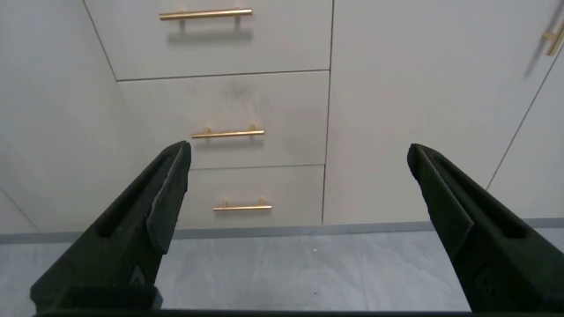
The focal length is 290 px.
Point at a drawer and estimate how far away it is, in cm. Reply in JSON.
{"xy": [277, 40], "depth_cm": 52.1}
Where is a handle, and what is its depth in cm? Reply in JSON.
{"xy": [261, 207], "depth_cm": 79.6}
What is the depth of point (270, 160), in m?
0.704
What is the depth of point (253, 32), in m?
0.511
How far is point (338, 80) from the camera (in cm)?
57.1
